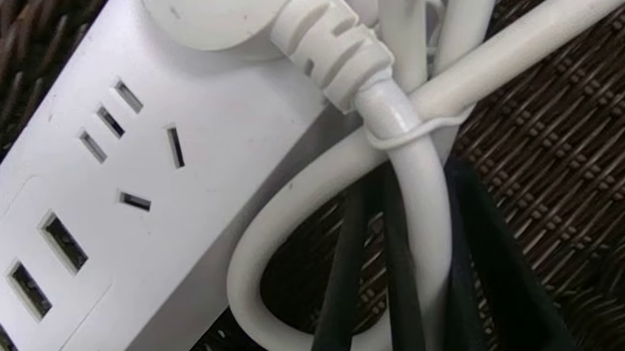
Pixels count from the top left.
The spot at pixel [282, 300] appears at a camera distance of 235 mm.
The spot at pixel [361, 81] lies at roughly 95 mm from the camera.
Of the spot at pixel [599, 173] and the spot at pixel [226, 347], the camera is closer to the spot at pixel [599, 173].
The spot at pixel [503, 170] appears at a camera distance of 208 mm.
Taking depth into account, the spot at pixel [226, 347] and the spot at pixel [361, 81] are 163 mm apart.
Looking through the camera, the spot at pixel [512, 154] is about 207 mm away.
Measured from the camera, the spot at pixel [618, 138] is 195 mm away.
